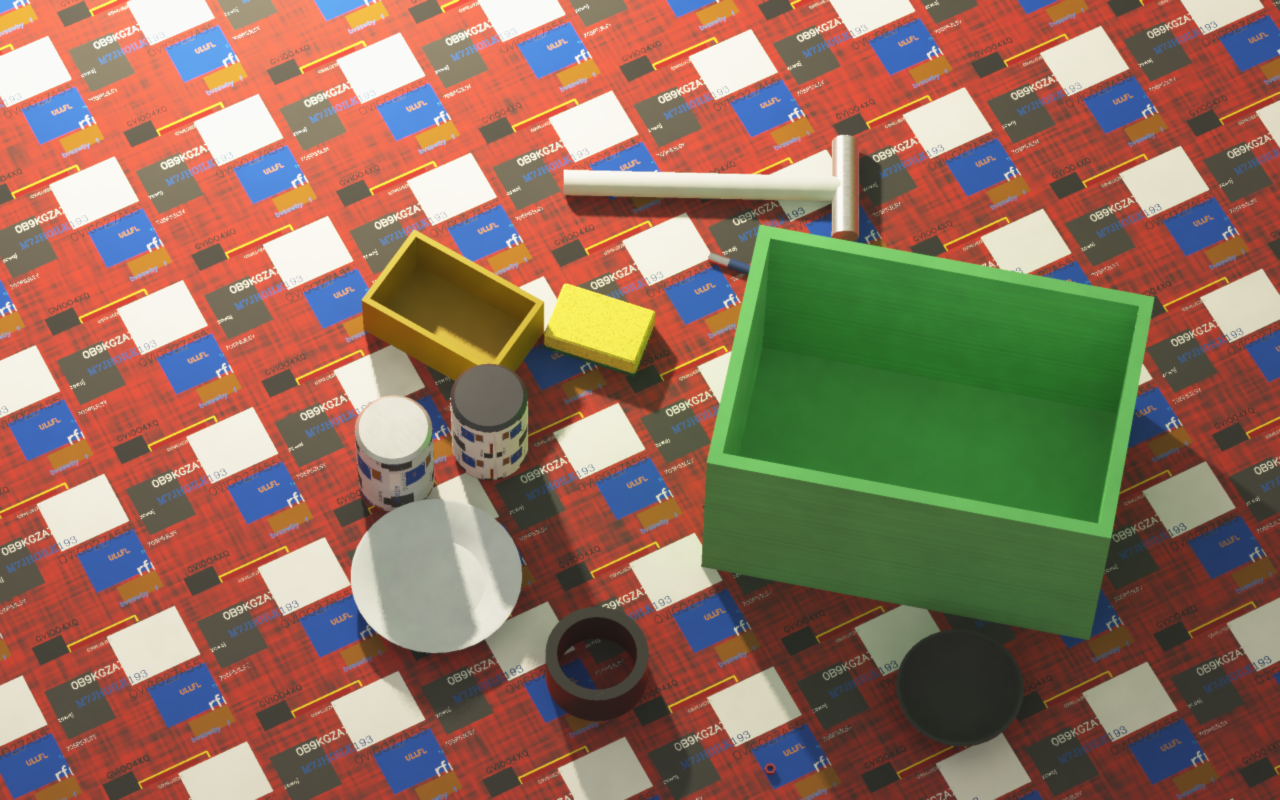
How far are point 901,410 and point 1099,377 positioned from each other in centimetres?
20.0

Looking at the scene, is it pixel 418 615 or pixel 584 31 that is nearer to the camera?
pixel 418 615

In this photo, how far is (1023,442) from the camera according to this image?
5.03m

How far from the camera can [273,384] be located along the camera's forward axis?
199.07 inches

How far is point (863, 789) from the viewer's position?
4.86 metres

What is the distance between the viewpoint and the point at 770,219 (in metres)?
5.15

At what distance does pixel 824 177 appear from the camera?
514.8 centimetres

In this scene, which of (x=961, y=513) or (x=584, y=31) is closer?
(x=961, y=513)

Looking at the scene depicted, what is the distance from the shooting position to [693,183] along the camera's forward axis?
5.14 metres

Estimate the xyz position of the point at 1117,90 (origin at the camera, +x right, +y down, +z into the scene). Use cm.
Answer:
(48.5, -31.4, 522.8)

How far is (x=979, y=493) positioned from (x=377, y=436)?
59.2 cm

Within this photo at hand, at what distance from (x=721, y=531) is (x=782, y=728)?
19.6cm

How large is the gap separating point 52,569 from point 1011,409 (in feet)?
3.11

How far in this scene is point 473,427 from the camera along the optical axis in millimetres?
4916

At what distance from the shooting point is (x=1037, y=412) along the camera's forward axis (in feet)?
16.57

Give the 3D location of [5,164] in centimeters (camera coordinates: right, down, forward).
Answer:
(-63.7, -23.7, 516.9)

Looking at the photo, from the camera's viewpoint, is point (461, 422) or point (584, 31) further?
point (584, 31)

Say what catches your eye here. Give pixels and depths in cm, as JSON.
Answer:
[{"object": "plate", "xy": [436, 575], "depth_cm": 495.7}, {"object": "can", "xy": [489, 421], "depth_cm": 491.6}]
